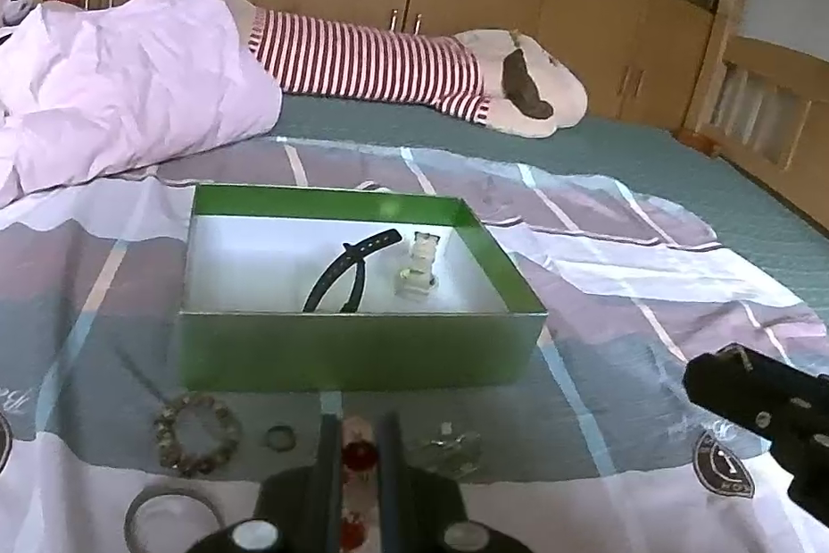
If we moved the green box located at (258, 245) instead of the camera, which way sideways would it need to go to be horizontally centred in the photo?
right
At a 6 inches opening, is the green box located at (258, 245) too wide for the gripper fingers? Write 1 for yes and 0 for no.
1
